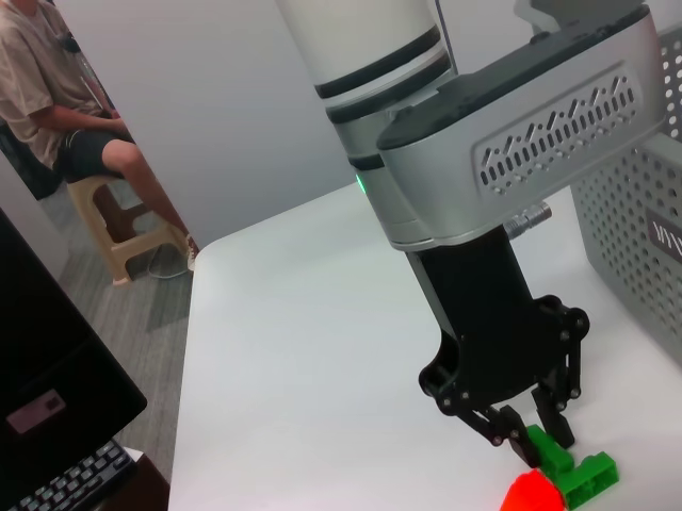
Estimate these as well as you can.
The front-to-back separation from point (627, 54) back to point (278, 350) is twenty-nine centimetres.
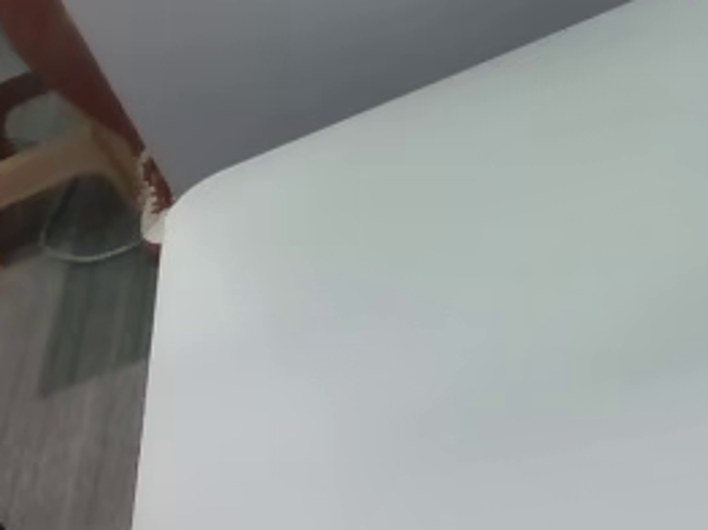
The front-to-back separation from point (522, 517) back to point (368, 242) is sixteen centimetres.
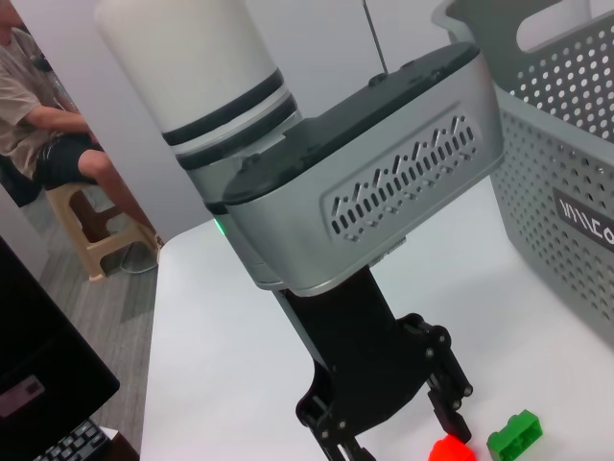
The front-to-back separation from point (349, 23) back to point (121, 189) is one hundred forty-five centimetres.
